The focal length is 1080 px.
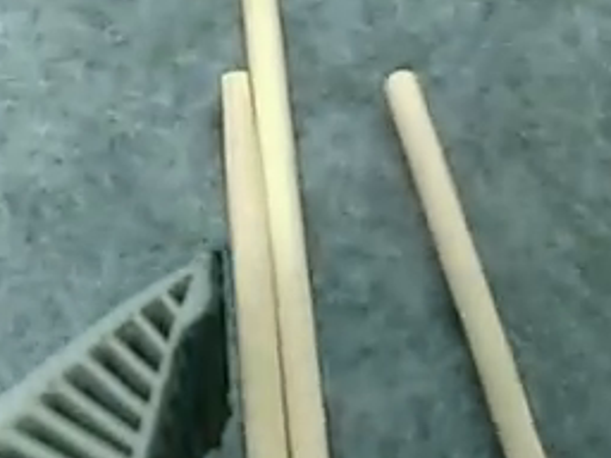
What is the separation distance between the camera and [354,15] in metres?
0.17

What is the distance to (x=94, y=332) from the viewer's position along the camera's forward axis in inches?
4.48

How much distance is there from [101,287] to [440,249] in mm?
51

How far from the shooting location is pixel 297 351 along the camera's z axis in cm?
14.9

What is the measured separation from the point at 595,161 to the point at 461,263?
0.03 metres

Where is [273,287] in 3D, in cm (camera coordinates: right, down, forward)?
(-0.4, 0.8, 15.1)

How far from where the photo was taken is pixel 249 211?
0.498 feet

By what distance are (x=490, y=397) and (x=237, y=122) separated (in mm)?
54

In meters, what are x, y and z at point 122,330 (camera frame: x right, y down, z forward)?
(-0.019, 0.011, 0.115)

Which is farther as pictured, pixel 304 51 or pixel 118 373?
pixel 304 51

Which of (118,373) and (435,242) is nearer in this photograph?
(118,373)

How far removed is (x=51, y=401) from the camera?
10.5cm

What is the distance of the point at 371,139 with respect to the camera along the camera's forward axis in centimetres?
16.6

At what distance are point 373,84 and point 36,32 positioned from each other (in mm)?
51

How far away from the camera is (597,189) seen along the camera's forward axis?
17.7 centimetres

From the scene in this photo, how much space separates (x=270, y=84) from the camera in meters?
0.16
